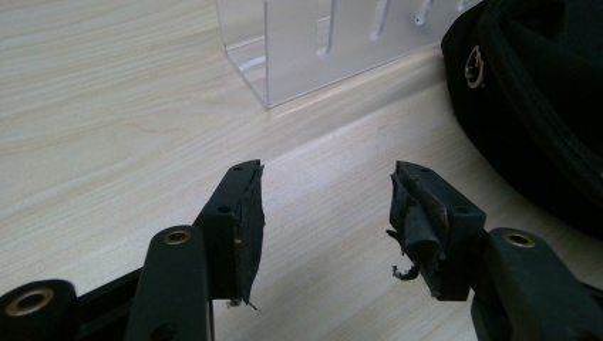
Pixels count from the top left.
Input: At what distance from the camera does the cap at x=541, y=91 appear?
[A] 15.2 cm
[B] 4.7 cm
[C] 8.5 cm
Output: [A] 15.2 cm
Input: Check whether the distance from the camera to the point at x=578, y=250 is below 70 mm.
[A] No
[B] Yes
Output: [A] No
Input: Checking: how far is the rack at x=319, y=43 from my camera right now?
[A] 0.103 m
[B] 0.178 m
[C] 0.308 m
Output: [B] 0.178 m
